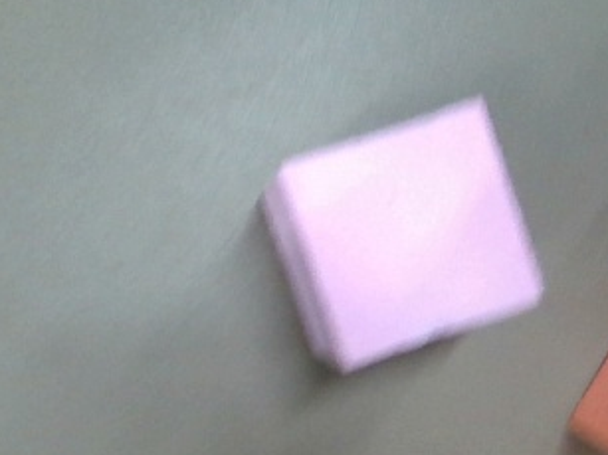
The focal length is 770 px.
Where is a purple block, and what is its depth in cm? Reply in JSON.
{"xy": [397, 224], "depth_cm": 21.7}
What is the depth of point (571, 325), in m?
0.288
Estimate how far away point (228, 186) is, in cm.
26.4
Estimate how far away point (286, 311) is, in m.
0.270
